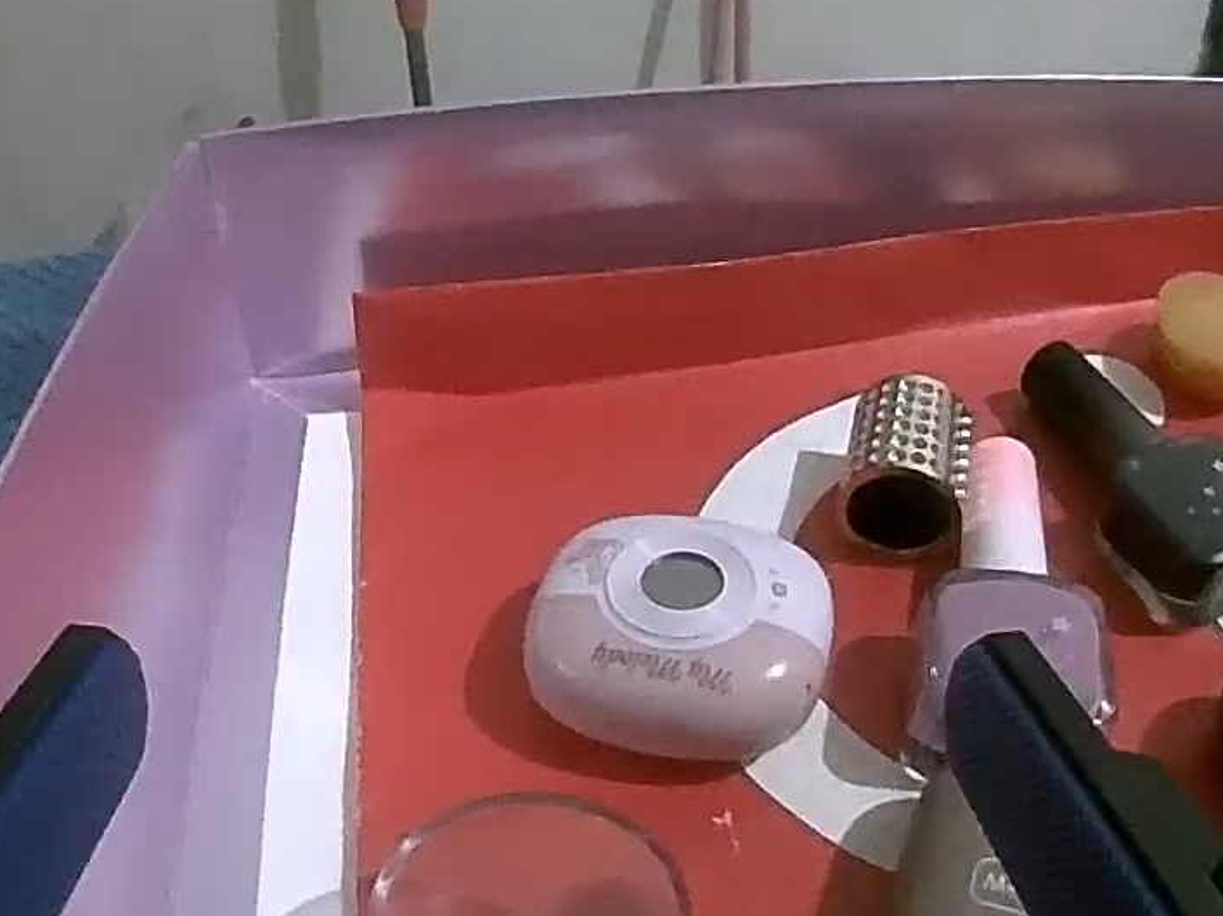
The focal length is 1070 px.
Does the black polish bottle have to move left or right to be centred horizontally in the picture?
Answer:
left
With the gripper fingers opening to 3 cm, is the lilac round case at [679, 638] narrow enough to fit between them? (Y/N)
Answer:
N
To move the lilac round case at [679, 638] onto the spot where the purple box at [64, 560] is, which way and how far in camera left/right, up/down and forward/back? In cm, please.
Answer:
left 9.4, up 1.4 and back 1.5
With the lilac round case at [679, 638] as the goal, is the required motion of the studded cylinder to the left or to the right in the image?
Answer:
left
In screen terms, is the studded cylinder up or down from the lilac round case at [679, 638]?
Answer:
up
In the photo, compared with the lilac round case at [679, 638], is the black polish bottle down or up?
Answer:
up
